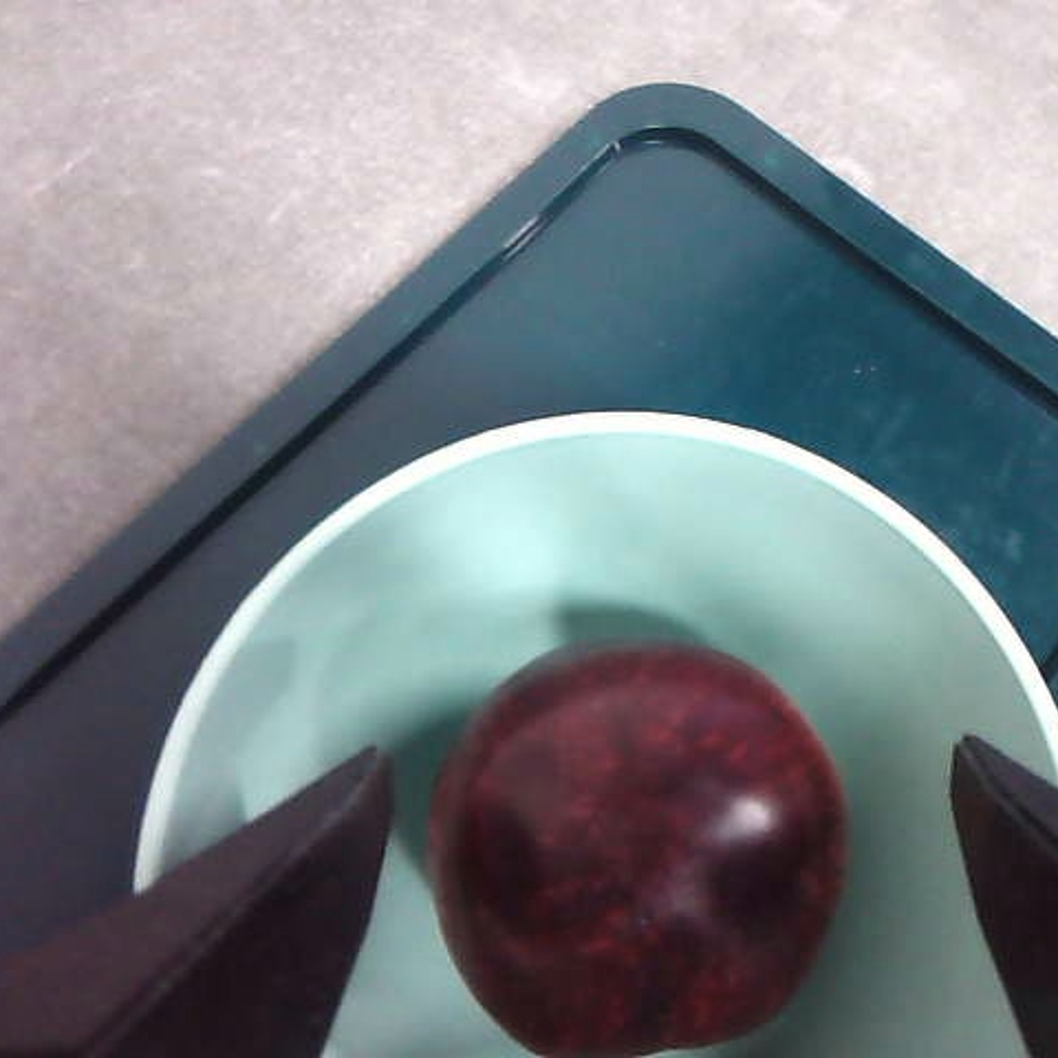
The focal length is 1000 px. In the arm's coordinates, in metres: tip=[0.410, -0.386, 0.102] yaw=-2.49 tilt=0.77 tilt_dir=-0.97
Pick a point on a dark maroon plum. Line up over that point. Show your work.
Dark maroon plum: at (642, 838)
Spot straight below the gripper: (680, 783)
Error right in the image ≈ -0.005 m
Error up in the image ≈ -0.006 m
Image right, in the arm's axes = (cos(yaw), sin(yaw)) = (cos(-2.49), sin(-2.49)) = (-0.795, -0.606)
Image up, in the arm's axes = (-sin(yaw), cos(yaw)) = (0.606, -0.795)
Move = error right * image right + error up * image up = -0.005 * (-0.795, -0.606) + (-0.006) * (0.606, -0.795) = (0.000, 0.008) m
New position = tip + move = (0.410, -0.386) + (0.000, 0.008) = (0.410, -0.378) m
Distance to move = sqrt(0.000^2 + 0.008^2) = 0.008 m
Lined up already (within 0.02 m)? 0.008 < 0.02, so yes
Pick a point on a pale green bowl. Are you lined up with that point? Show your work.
Pale green bowl: at (618, 519)
Spot straight below the gripper: (680, 783)
Error right in the image ≈ -0.009 m
Error up in the image ≈ 0.049 m
Image right, in the arm's axes = (cos(yaw), sin(yaw)) = (cos(-2.49), sin(-2.49)) = (-0.795, -0.606)
Image up, in the arm's axes = (-sin(yaw), cos(yaw)) = (0.606, -0.795)
Move = error right * image right + error up * image up = -0.009 * (-0.795, -0.606) + 0.049 * (0.606, -0.795) = (0.037, -0.034) m
New position = tip + move = (0.410, -0.386) + (0.037, -0.034) = (0.447, -0.420) m
Distance to move = sqrt(0.037^2 + (-0.034)^2) = 0.050 m
Lined up (within 0.02 m)? 0.050 >= 0.02, so no
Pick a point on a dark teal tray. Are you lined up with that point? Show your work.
Dark teal tray: at (836, 331)
Spot straight below the gripper: (680, 783)
Error right in the image ≈ 0.037 m
Error up in the image ≈ 0.109 m
Image right, in the arm's axes = (cos(yaw), sin(yaw)) = (cos(-2.49), sin(-2.49)) = (-0.795, -0.606)
Image up, in the arm's axes = (-sin(yaw), cos(yaw)) = (0.606, -0.795)
Move = error right * image right + error up * image up = 0.037 * (-0.795, -0.606) + 0.109 * (0.606, -0.795) = (0.037, -0.109) m
New position = tip + move = (0.410, -0.386) + (0.037, -0.109) = (0.447, -0.495) m
Distance to move = sqrt(0.037^2 + (-0.109)^2) = 0.115 m
Lined up (within 0.02 m)? 0.115 >= 0.02, so no
